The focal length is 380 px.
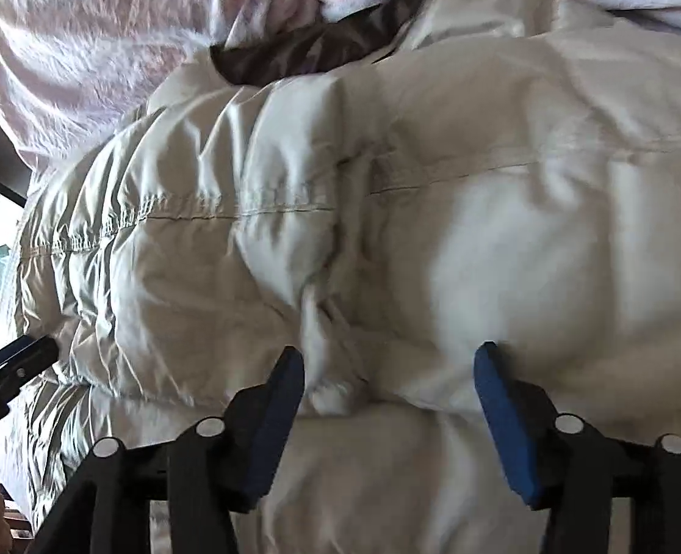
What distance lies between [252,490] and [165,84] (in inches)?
12.28

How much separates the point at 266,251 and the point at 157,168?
0.07 meters

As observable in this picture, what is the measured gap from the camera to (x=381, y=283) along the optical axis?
13.2cm

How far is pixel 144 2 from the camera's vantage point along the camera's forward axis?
21.1 cm

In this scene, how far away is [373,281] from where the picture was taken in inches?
5.24

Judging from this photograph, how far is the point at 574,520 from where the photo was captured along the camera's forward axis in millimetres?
44

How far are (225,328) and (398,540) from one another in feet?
0.32

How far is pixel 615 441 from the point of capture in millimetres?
62

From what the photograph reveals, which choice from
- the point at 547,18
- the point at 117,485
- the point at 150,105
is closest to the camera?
the point at 117,485

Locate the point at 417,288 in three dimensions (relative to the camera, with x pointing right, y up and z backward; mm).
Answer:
(25, -4, -122)

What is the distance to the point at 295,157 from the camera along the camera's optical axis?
0.418 feet

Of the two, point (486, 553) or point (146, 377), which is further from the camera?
point (146, 377)

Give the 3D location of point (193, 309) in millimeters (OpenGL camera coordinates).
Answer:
(-57, -13, -139)

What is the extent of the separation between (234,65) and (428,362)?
255 millimetres

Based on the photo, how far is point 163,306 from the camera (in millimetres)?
138

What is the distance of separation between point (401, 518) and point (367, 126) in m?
0.14

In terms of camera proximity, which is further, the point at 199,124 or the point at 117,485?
the point at 199,124

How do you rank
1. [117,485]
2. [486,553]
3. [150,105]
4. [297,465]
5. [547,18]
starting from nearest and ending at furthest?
[117,485] < [486,553] < [297,465] < [547,18] < [150,105]

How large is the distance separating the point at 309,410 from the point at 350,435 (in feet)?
0.06

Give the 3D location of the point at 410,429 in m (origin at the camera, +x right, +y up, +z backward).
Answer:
(0.022, -0.051, -0.117)

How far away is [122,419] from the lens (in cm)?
15.2

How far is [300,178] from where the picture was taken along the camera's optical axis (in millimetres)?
127

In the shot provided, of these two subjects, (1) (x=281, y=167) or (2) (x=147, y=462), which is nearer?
(2) (x=147, y=462)
